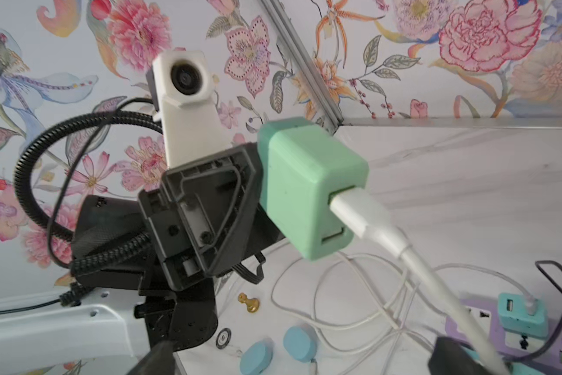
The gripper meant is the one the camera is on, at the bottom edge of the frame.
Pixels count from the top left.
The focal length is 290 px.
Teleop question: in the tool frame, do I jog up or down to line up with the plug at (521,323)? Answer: down
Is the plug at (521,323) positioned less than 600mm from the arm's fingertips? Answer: Yes
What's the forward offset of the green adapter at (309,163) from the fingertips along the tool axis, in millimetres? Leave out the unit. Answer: 41
